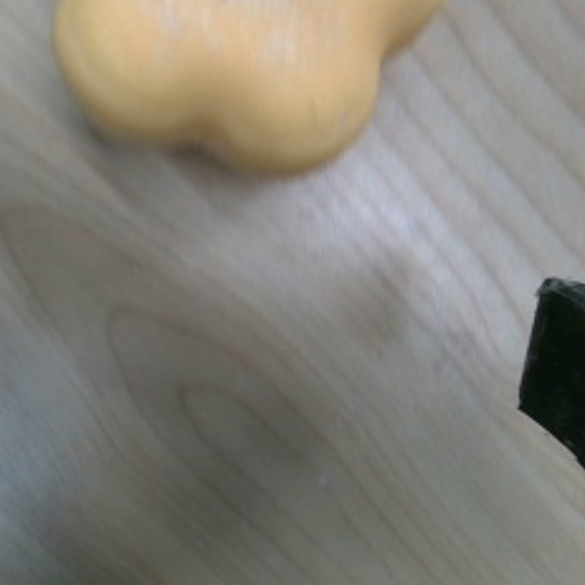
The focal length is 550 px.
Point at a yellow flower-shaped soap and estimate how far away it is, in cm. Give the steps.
Location: (224, 64)
Endpoints: (64, 74), (378, 74)
Span in pixels = 378 − 64 = 314 px
Physical span ≈ 4.9 cm
Distance from the camera = focal length × physical span / span in pixels = 550 × 4.9 / 314 = 8.6 cm
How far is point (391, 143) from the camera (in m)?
0.114
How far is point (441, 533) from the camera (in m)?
0.125
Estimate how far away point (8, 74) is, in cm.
10.6
